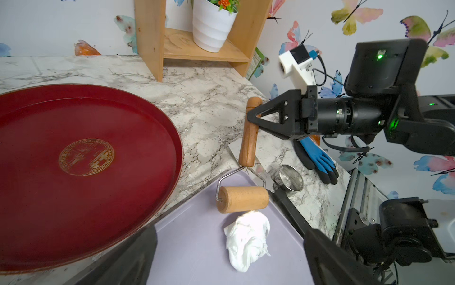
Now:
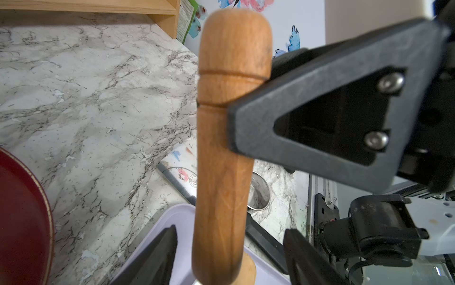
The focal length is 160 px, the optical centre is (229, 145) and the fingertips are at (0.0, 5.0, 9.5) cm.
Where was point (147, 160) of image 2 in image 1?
[222, 142]
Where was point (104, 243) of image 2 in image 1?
[198, 174]
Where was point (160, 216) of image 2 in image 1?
[226, 173]
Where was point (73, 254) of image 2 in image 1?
[185, 173]
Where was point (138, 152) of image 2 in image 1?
[217, 136]
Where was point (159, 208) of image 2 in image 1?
[226, 169]
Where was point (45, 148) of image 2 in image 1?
[177, 122]
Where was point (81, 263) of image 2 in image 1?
[188, 178]
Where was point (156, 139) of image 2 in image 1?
[227, 132]
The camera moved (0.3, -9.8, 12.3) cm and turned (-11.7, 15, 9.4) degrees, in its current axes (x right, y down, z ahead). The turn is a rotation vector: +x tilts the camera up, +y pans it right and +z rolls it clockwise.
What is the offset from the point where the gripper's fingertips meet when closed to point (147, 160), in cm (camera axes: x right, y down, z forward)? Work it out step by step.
In image 1: (222, 142)
Lens distortion: small
Without the rotation = (222, 142) rotated by (11.7, -15, -9.4) degrees = (175, 113)
Parallax in y = 113 − 160 = -47 px
Pixels from centre = 113 − 145 = -32 px
Depth = (focal length × move down − pixels from centre × move ahead) / parallax = (160 × (-9.8) − (-32) × 12.3) / (-47) = (-1568 − (-393.6)) / (-47) = -1174.4 / (-47) = 25.0 cm
Right of the camera ≈ -12.8 cm
Down from the camera ≈ 2.2 cm
From the fingertips = (right, down, depth) − fingertips = (-12.8, 2.2, 25.0) − (0.0, 5.0, 9.5) = (-12.8, -2.8, 15.5) cm
Would closing now pinch that exact spot? no
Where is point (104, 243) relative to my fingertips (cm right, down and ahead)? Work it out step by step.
In image 1: (198, 174)
Lens distortion: small
Without the rotation = (198, 174) rotated by (11.7, -15, -9.4) degrees = (155, 151)
Parallax in y = 151 − 243 = -92 px
Pixels from centre = 151 − 145 = 6 px
Depth = (focal length × move down − pixels from centre × move ahead) / parallax = (160 × (-9.8) − 6 × 12.3) / (-92) = (-1568 − 73.8) / (-92) = -1641.8 / (-92) = 17.8 cm
Right of the camera ≈ -14.0 cm
Down from the camera ≈ 10.3 cm
From the fingertips = (right, down, depth) − fingertips = (-14.0, 10.3, 17.8) − (0.0, 5.0, 9.5) = (-14.0, 5.3, 8.3) cm
Would closing now pinch that exact spot? no
